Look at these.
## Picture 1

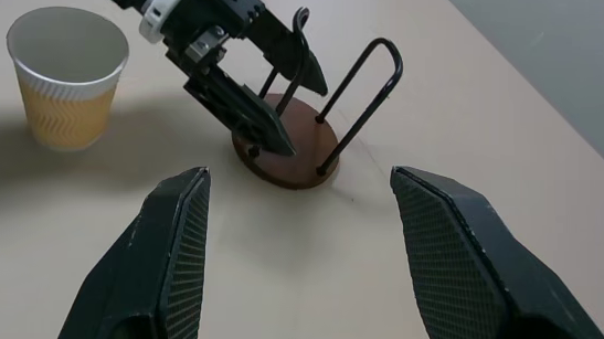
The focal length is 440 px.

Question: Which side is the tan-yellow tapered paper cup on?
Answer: left

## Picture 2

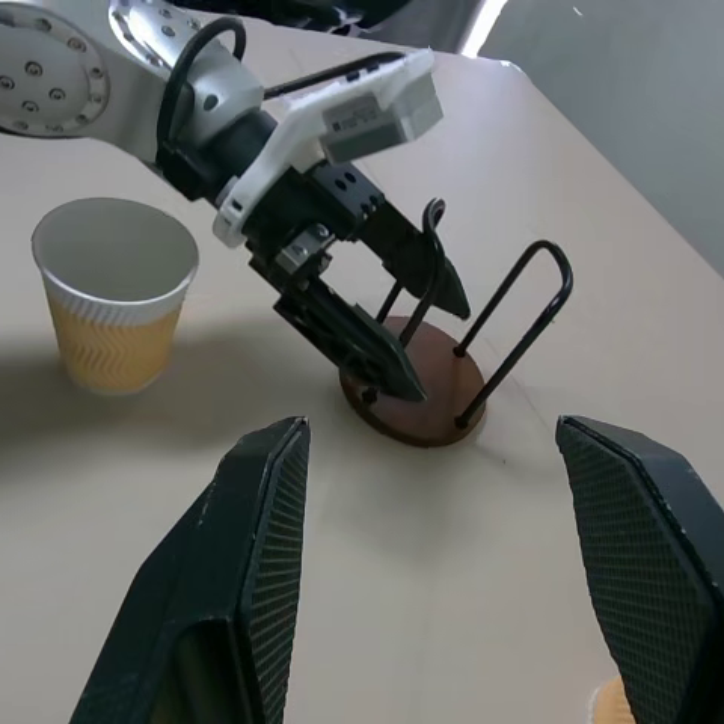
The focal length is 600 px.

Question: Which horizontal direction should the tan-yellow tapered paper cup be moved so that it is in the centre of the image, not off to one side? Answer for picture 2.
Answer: right

